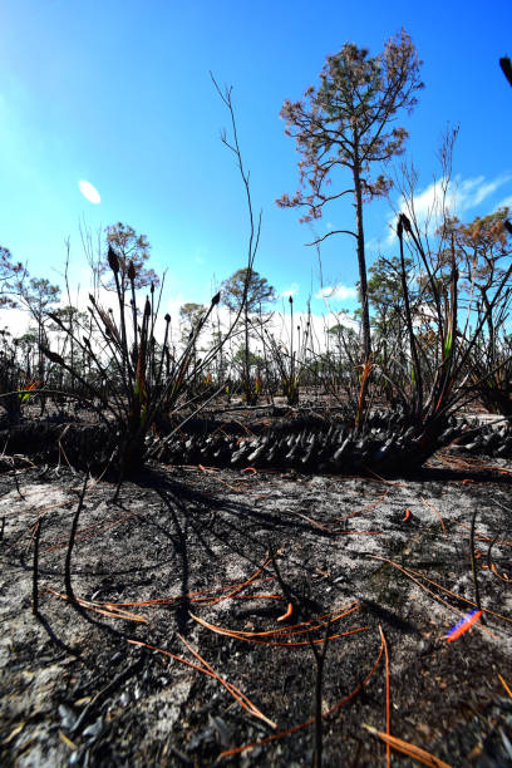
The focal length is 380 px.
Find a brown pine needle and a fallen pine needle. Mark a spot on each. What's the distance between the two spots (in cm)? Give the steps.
Brown pine needle: pixel (276, 631), depth ≈ 40.8 cm
Fallen pine needle: pixel (310, 720), depth ≈ 31.7 cm
Difference across the image ≈ 2.8 cm
Depth difference = 40.8 - 31.7 = 9.1 cm
Total distance = sqrt(difference across the image^2 + depth difference^2) = sqrt(2.8^2 + 9.1^2) = 9.5 cm
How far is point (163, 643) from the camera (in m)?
0.390
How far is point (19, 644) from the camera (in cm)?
38.3
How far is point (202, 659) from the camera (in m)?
0.376
